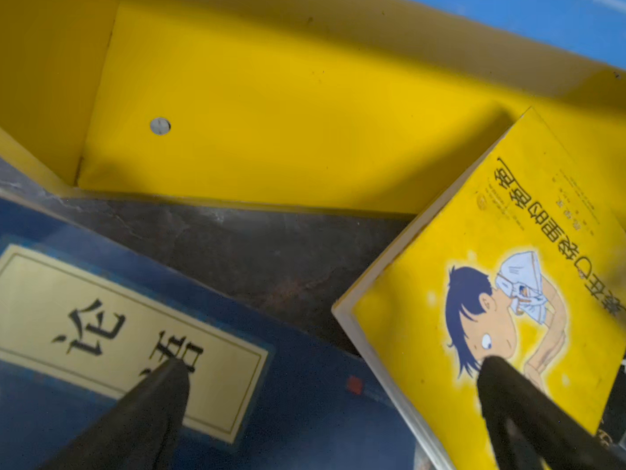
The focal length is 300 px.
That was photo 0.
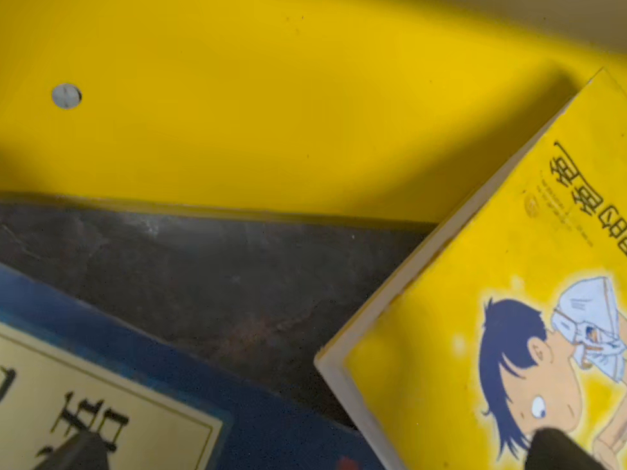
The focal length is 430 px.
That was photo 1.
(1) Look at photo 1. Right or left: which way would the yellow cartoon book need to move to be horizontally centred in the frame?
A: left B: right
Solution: A
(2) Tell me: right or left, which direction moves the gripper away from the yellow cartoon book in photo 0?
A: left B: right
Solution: A
